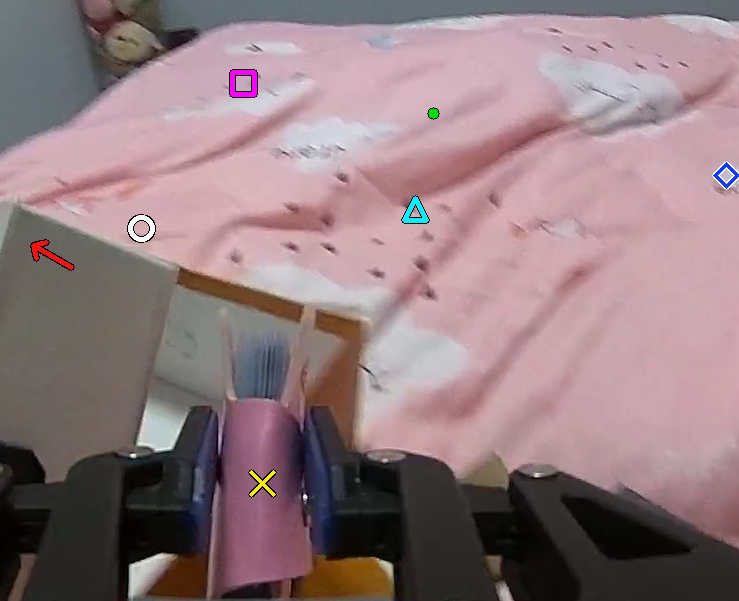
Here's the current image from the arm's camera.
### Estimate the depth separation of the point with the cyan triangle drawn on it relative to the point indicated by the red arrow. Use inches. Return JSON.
{"estimate_in": 20.4}

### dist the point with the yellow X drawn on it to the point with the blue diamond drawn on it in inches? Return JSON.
{"estimate_in": 28.4}

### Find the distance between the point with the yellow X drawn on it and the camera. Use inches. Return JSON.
{"estimate_in": 5.0}

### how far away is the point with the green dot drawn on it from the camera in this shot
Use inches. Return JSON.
{"estimate_in": 30.8}

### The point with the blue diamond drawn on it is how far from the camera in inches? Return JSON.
{"estimate_in": 27.2}

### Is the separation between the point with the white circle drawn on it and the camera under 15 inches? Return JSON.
{"estimate": false}

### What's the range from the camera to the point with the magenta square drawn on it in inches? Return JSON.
{"estimate_in": 44.0}

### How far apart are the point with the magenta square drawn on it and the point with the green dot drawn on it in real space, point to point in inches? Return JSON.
{"estimate_in": 18.3}

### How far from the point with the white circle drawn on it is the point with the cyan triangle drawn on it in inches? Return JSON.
{"estimate_in": 10.6}

